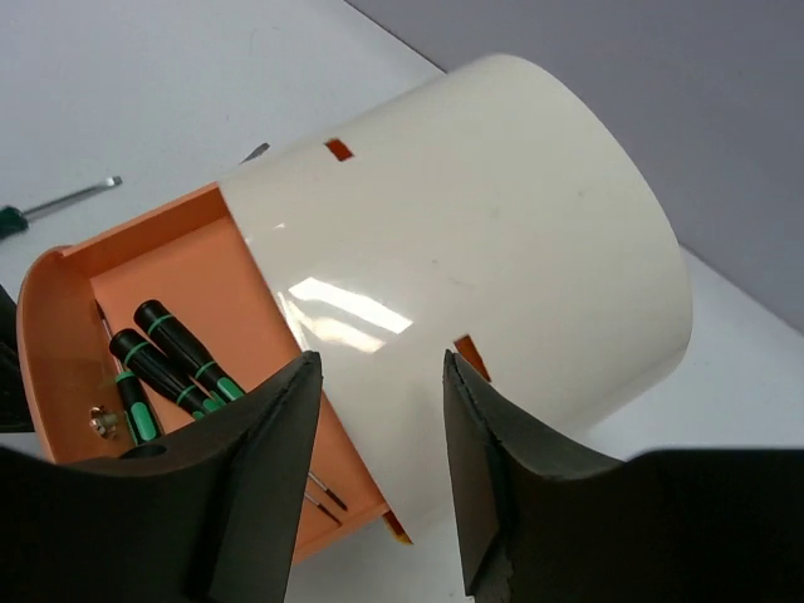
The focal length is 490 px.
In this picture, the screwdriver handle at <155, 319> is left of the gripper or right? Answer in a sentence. Measured against the claw, the screwdriver handle at <155, 319> lies left.
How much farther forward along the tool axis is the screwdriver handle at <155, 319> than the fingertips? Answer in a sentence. The approach depth from the fingertips to the screwdriver handle at <155, 319> is about 7.4 cm.
